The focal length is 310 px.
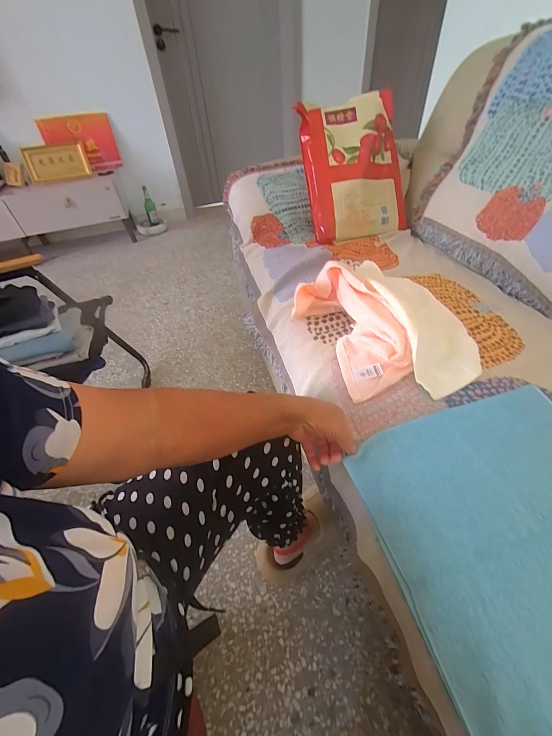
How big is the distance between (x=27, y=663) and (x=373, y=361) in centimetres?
52.3

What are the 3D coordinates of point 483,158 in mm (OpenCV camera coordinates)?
(553, -558, 822)

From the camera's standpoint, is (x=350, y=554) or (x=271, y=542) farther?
(x=271, y=542)

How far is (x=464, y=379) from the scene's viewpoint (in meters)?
0.506

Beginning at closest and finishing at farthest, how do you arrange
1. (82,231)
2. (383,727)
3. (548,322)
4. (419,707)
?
(419,707), (383,727), (548,322), (82,231)

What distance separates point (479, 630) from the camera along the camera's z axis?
1.007 ft

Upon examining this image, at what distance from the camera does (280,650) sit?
62.2 centimetres

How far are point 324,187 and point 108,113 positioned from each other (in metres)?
1.763

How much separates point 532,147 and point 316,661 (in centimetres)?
122.2

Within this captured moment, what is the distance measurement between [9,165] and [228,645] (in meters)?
2.672

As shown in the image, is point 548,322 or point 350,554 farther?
point 548,322

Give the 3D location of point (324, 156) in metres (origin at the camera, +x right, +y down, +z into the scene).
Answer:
(0.136, -0.597, 0.867)

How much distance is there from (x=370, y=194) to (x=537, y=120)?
1.297ft

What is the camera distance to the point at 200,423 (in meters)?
0.362

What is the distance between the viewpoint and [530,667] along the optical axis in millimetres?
283

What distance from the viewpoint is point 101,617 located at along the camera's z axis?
0.221 metres

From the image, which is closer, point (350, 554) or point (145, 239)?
point (350, 554)

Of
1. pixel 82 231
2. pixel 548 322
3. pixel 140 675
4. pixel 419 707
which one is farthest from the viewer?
pixel 82 231

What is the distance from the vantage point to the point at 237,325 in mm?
1428

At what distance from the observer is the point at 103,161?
210.5 cm

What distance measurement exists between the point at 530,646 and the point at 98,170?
112.29 inches

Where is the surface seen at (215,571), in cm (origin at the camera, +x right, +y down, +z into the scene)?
(-14.3, 48.1, 72.6)

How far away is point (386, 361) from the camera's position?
516 millimetres
